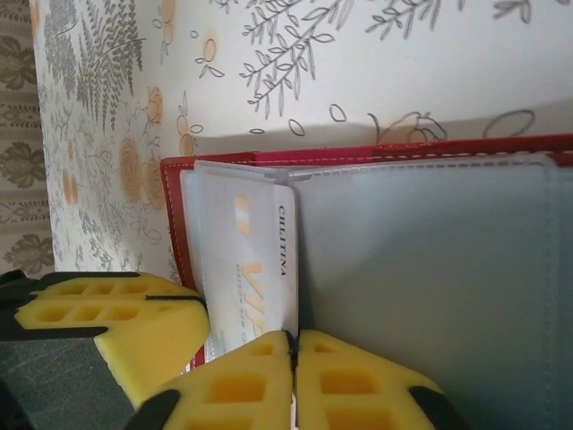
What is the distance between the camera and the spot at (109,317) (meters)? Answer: approx. 0.125 m
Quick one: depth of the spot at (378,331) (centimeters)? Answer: approx. 7.6 cm
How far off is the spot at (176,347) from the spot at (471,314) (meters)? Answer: approx. 0.104 m
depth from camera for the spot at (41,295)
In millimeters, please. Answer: approx. 135 mm
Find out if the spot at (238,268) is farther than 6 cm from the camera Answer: yes
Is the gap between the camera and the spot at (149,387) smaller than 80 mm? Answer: no
